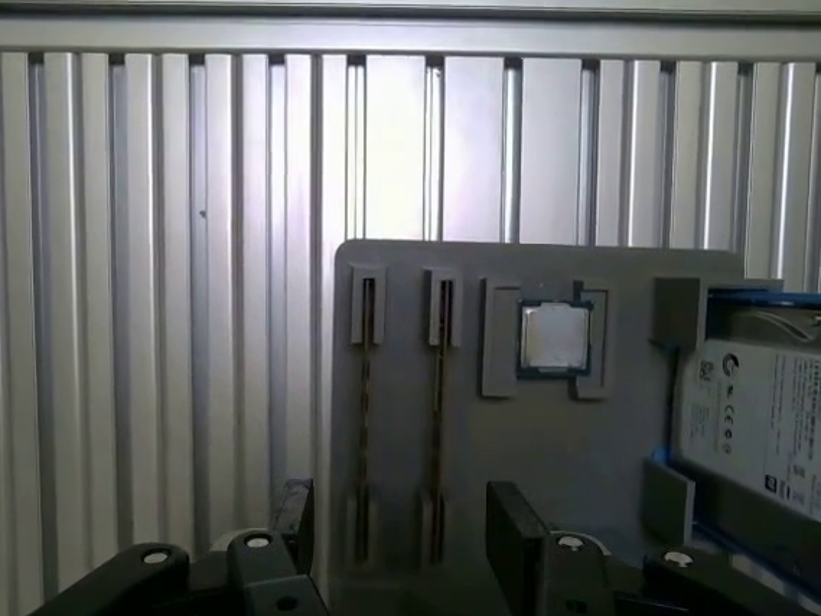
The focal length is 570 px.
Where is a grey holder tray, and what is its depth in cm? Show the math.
Pixel: (572, 439)
Edges: (332, 440), (657, 448)
Size in the image = √((657 - 332)² + (448 - 440)²) = 325 px
Real size ≈ 16.5 cm
Distance from the camera = focal length · real size / size in the image = 570 · 16.5 / 325 = 28.9 cm
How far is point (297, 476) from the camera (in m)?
0.294
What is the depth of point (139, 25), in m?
0.280
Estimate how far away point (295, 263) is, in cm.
28.8
